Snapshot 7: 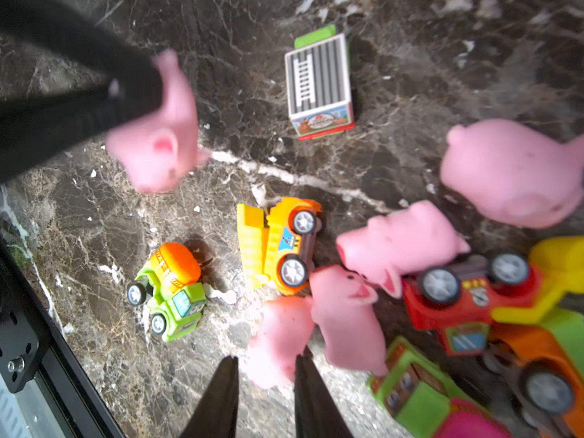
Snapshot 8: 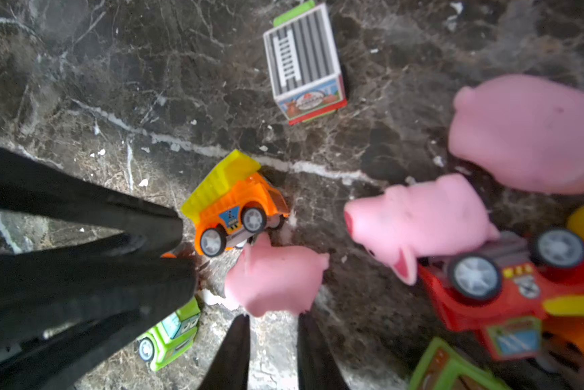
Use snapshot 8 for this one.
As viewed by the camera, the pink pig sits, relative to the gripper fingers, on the right.
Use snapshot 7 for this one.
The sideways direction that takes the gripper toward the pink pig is right.
